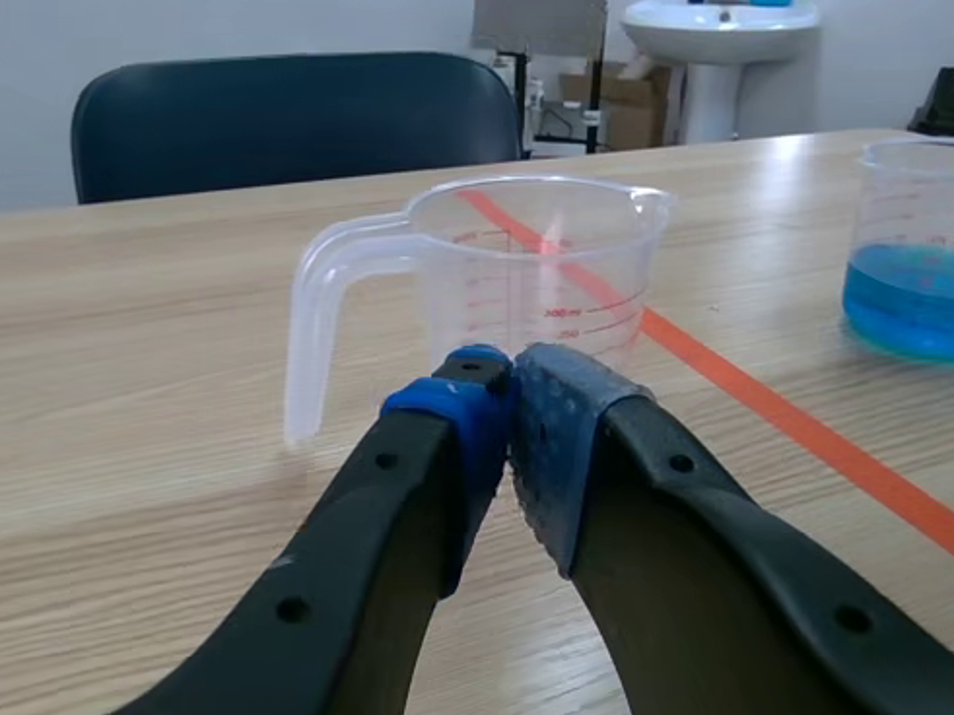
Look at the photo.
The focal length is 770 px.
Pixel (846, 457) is 0cm above the work surface.
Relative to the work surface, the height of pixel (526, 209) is 8cm.
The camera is 17cm above the work surface.
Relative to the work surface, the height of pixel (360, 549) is 12cm.
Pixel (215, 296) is 0cm above the work surface.
